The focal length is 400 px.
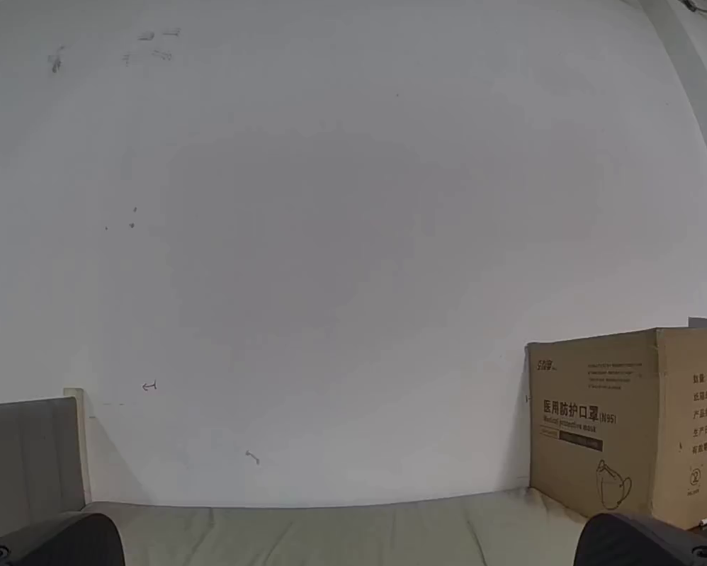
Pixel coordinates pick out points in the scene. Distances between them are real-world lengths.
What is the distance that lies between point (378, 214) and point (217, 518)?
1.086 metres

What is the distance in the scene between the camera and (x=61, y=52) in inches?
54.70

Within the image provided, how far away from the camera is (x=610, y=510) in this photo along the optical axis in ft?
2.481

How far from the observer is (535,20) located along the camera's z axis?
1.684 metres

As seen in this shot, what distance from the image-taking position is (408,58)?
151.5 centimetres

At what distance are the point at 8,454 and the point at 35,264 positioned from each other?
0.776 meters

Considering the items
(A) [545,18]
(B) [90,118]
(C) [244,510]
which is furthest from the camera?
(A) [545,18]

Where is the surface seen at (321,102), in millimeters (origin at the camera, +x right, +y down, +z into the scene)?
(-118, -681, 1424)

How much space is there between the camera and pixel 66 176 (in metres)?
1.267

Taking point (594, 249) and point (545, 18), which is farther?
point (545, 18)

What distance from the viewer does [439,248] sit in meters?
1.343

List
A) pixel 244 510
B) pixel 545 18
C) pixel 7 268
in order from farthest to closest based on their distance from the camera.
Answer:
pixel 545 18, pixel 7 268, pixel 244 510

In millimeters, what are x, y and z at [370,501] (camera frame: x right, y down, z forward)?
(57, 684, 1140)

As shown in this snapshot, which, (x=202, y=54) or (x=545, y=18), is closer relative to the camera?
(x=202, y=54)

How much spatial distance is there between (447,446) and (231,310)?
820 mm

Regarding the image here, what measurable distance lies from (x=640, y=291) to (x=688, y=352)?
0.852 meters

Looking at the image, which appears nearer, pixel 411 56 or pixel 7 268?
pixel 7 268

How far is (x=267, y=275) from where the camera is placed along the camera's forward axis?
1.264 metres

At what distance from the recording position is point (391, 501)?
114.5 cm

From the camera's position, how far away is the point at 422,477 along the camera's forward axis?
1174mm

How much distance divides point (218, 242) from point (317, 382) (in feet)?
1.820

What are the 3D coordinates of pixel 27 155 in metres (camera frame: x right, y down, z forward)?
(-1.338, -0.574, 1.269)

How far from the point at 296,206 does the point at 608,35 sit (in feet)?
6.860
